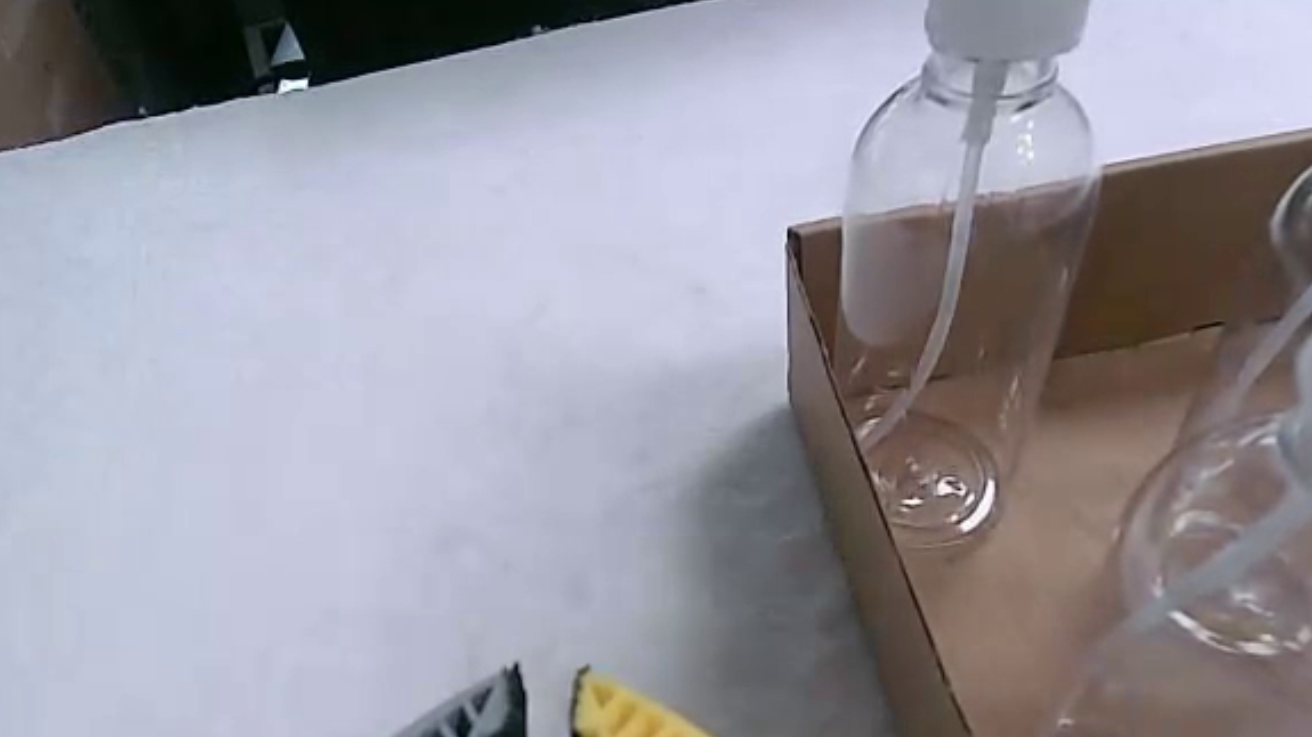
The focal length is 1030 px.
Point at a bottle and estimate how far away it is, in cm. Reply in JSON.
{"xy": [973, 169], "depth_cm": 16.4}
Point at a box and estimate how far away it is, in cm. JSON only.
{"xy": [973, 635], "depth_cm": 21.0}
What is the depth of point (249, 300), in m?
0.323
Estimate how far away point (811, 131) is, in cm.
32.6
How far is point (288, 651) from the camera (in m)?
0.238
